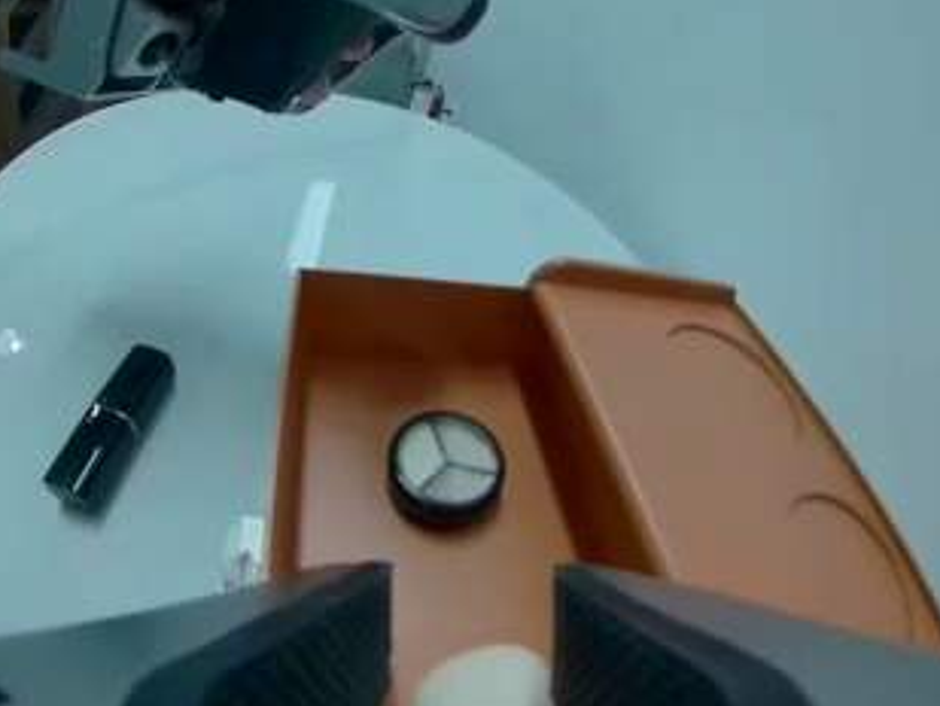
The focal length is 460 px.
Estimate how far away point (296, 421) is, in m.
0.18
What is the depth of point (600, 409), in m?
0.17
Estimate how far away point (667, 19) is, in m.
0.45
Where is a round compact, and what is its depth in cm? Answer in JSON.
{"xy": [448, 467], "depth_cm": 18.4}
